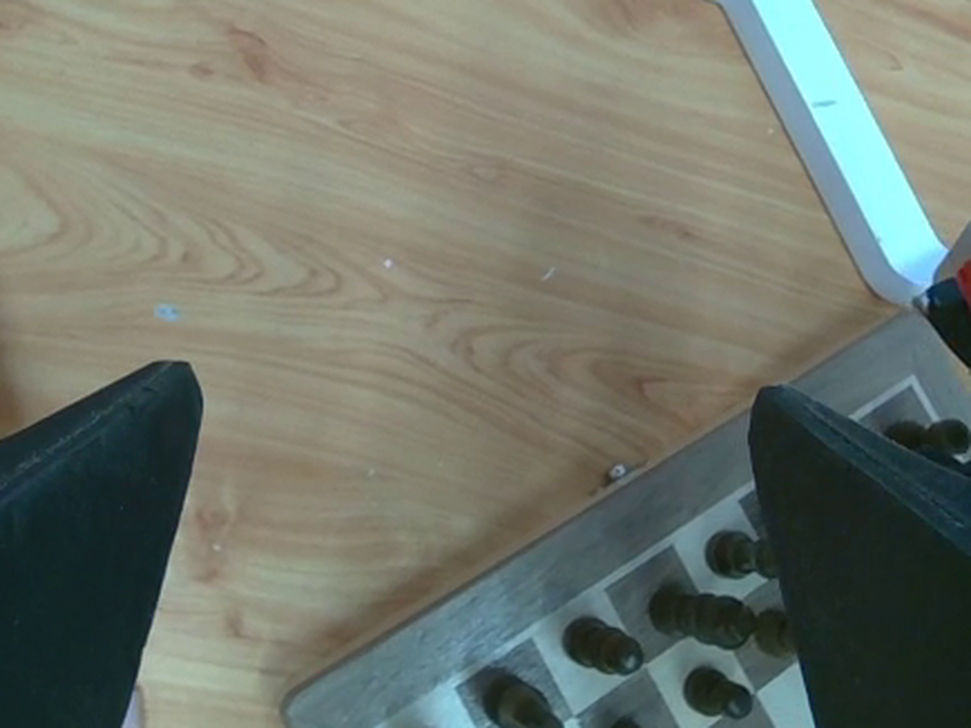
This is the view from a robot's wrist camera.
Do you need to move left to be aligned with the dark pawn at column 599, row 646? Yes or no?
No.
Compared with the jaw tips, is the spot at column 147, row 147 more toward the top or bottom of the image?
Top.
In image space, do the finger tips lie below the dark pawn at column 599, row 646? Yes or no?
No.
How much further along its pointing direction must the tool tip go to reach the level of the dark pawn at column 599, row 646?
26 mm.
